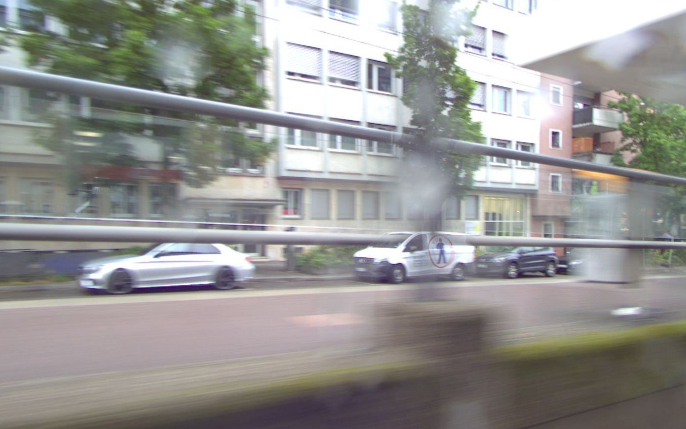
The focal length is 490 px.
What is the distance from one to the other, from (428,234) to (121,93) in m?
1.33

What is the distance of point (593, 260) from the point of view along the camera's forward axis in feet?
10.5

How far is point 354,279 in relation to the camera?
6.70 ft

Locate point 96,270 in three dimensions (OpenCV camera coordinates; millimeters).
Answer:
(-6148, 1338, 11885)

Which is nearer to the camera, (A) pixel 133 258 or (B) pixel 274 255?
(A) pixel 133 258

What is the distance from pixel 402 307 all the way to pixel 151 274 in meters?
10.8

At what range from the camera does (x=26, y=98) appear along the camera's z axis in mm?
1260

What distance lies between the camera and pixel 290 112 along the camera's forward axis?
182 centimetres

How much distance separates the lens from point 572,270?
335cm

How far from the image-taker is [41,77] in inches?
55.2

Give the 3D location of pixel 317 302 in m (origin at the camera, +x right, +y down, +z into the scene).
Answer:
(-0.18, 0.58, 3.30)

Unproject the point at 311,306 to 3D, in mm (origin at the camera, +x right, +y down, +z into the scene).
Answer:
(-220, 599, 3296)

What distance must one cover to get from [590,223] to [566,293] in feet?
3.70

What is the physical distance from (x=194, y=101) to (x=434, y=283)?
1252 millimetres

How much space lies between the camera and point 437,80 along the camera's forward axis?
210cm

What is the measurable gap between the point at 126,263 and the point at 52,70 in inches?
474

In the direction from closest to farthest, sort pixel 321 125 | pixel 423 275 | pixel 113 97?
pixel 113 97
pixel 321 125
pixel 423 275

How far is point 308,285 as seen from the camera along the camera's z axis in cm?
415

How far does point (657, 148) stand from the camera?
2947cm

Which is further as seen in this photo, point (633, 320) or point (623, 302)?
point (623, 302)

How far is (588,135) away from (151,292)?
38178mm

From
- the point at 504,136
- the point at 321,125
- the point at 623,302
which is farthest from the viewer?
the point at 504,136

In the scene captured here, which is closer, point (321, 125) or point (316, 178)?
point (321, 125)
